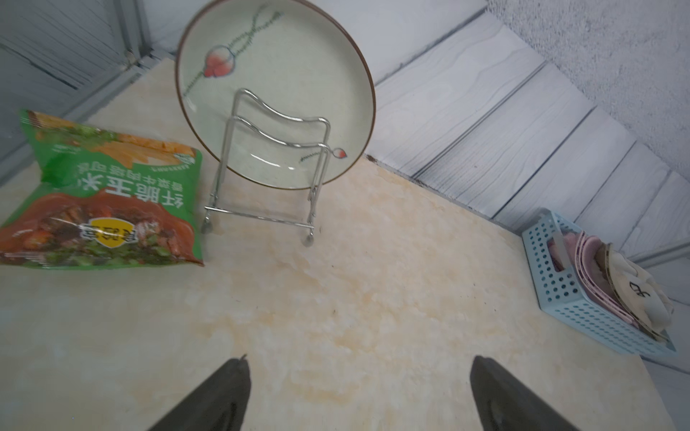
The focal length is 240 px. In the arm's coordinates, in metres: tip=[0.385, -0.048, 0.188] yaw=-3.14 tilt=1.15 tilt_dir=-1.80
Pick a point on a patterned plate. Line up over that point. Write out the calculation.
Patterned plate: at (276, 93)
Going straight down, the gripper lands at: (268, 393)
Gap right in the image ≈ -0.061 m (as if seen from straight overhead; perspective puts the point's pixel right of the landing spot)
Gap up in the image ≈ 0.211 m
Image right, in the arm's axes = (cos(yaw), sin(yaw)) = (cos(-3.14), sin(-3.14)) = (-1.000, -0.002)
Image up, in the arm's axes = (-sin(yaw), cos(yaw)) = (0.002, -1.000)
Move = gap right * image right + gap up * image up = -0.061 * (-1.000, -0.002) + 0.211 * (0.002, -1.000) = (0.061, -0.211) m
Target = tip + move = (0.385, -0.048) + (0.061, -0.211) = (0.446, -0.259) m
Distance to move = sqrt(0.061^2 + (-0.211)^2) = 0.220 m
Lined up already (within 0.02 m)? 0.220 >= 0.02, so no
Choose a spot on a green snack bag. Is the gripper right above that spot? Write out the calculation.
Green snack bag: at (104, 194)
Going straight down, the gripper lands at: (268, 393)
Gap right in the image ≈ -0.161 m
Gap up in the image ≈ 0.117 m
Image right, in the arm's axes = (cos(yaw), sin(yaw)) = (cos(-3.14), sin(-3.14)) = (-1.000, -0.002)
Image up, in the arm's axes = (-sin(yaw), cos(yaw)) = (0.002, -1.000)
Move = gap right * image right + gap up * image up = -0.161 * (-1.000, -0.002) + 0.117 * (0.002, -1.000) = (0.161, -0.117) m
Target = tip + move = (0.385, -0.048) + (0.161, -0.117) = (0.546, -0.165) m
Distance to move = sqrt(0.161^2 + (-0.117)^2) = 0.199 m
Lined up (within 0.02 m)? 0.199 >= 0.02, so no
